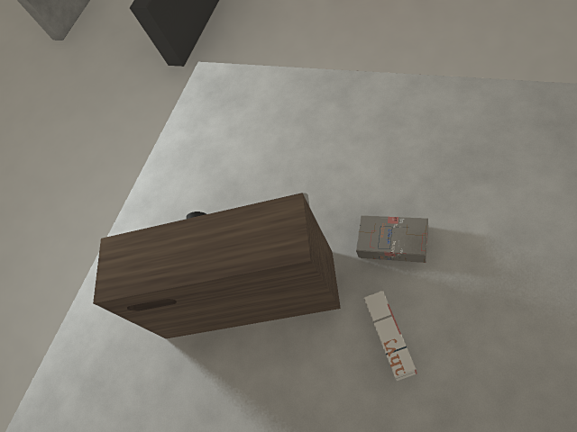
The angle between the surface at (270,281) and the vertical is 0°.
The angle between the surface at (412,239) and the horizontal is 0°.
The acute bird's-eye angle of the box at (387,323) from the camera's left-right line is 74°.
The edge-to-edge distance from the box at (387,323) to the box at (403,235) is 40 mm.
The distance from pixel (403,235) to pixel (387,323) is 92 mm.
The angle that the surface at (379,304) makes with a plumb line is 90°.
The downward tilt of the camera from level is 58°.
